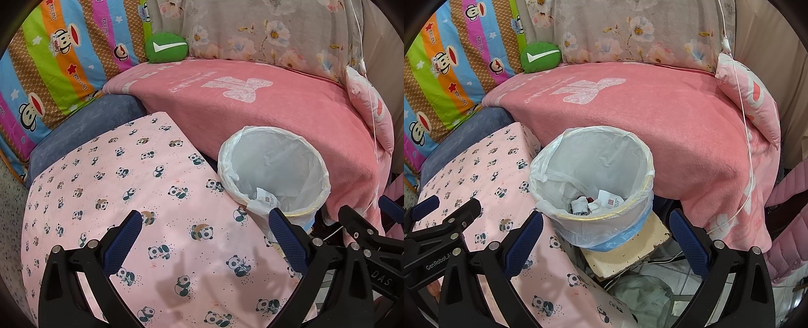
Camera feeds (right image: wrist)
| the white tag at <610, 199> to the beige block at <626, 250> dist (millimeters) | 162 |
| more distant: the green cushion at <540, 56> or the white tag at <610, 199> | green cushion |
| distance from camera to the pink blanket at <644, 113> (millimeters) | 366 |
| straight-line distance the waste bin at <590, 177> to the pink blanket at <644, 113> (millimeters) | 245 |
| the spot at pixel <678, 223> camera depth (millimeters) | 91 |
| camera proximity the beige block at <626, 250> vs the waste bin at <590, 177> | beige block |
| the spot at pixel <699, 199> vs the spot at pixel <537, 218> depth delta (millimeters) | 247 |
